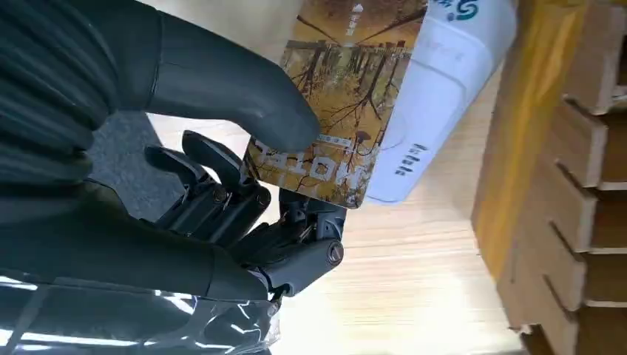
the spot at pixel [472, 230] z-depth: 0.26 meters
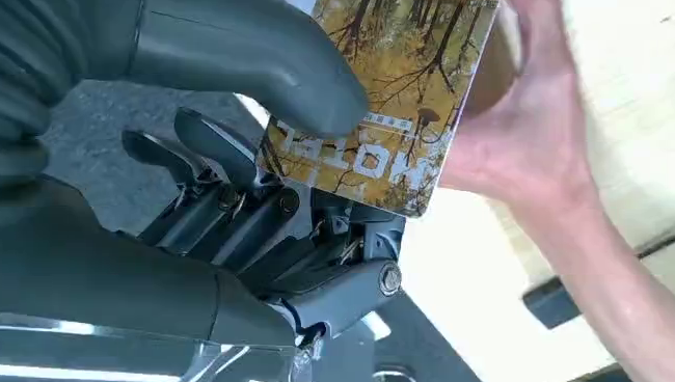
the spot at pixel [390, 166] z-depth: 0.12 meters
